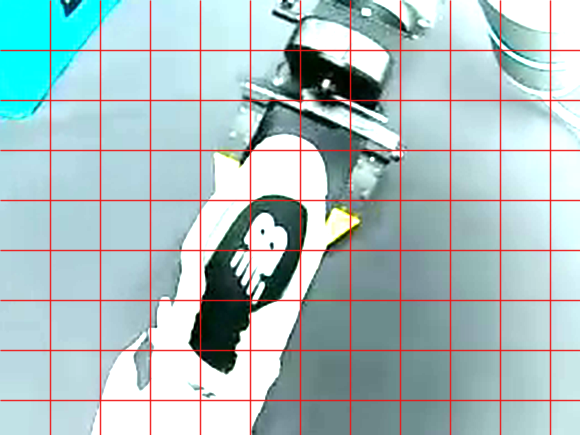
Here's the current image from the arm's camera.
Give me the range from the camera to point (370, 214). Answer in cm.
40.9

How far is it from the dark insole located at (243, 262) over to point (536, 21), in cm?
31.3

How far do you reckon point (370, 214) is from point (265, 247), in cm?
11.9

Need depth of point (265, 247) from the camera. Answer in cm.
33.1

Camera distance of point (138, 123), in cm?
41.0

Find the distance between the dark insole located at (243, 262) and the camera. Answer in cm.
32.8

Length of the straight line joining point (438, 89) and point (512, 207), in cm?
14.6

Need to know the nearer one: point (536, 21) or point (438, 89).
point (536, 21)

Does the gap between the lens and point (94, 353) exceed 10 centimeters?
Yep.

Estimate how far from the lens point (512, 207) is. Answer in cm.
44.7

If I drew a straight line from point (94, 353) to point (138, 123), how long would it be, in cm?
21.1

